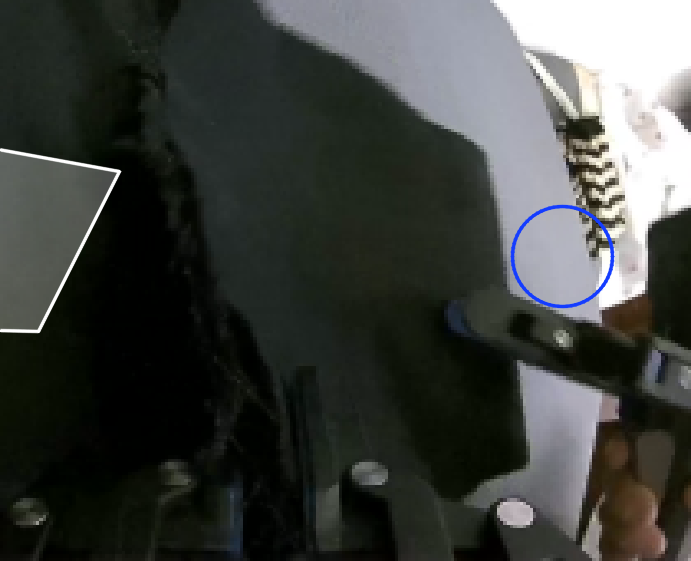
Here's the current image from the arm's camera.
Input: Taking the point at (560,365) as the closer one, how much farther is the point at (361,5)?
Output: 0.124 metres
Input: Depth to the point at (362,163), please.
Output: 0.206 metres
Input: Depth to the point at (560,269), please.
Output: 0.509 metres
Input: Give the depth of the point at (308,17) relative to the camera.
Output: 0.235 metres
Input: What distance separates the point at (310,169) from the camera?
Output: 0.181 metres
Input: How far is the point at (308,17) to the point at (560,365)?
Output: 0.213 metres
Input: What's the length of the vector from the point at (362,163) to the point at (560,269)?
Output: 0.388 metres
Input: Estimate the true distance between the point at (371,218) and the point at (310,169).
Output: 0.036 metres
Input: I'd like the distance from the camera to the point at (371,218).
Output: 0.200 metres
